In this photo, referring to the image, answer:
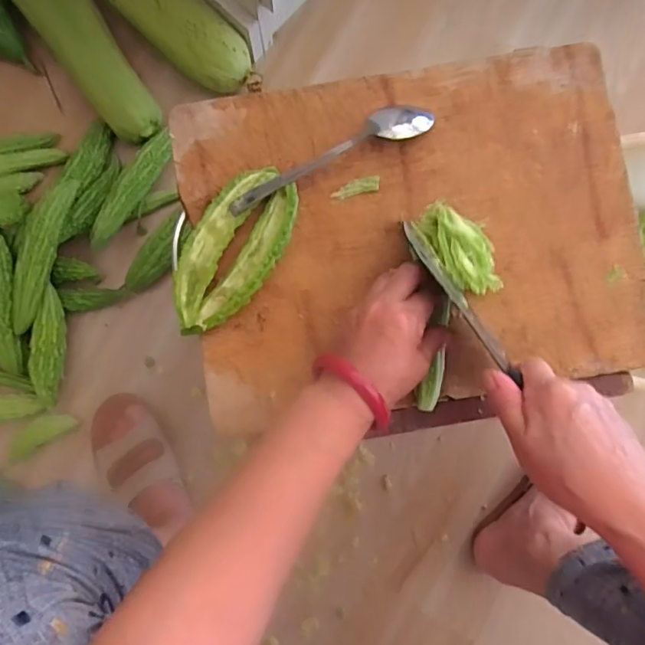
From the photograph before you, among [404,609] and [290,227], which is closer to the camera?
[290,227]

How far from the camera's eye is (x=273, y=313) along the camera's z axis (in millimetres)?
468

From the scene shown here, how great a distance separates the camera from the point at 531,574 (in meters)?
0.562

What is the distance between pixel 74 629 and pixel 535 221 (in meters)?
0.452

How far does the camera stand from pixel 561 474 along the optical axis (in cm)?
32.3

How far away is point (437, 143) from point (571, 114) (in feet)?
0.397

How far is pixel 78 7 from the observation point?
0.672 metres

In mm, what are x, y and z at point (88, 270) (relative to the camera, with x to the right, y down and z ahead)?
(-295, -66, 680)

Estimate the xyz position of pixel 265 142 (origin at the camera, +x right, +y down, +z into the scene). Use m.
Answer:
(-0.051, -0.161, 0.480)

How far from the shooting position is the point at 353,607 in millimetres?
661

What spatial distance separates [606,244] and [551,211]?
0.054 meters

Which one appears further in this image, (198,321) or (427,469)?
(427,469)

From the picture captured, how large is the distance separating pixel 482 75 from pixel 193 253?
302mm

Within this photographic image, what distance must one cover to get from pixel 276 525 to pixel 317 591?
390mm

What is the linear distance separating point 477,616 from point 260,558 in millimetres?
473

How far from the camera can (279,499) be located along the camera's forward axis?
335mm

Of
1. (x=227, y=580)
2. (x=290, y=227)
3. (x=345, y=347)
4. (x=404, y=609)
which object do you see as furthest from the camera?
(x=404, y=609)

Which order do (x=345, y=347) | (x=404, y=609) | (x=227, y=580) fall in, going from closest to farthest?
(x=227, y=580) → (x=345, y=347) → (x=404, y=609)

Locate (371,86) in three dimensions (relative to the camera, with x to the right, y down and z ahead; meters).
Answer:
(0.044, -0.211, 0.479)

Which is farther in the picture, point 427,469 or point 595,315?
point 427,469

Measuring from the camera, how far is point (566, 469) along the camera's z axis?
0.322 metres

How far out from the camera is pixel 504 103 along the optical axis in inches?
18.84

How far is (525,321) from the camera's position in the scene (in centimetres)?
46.5
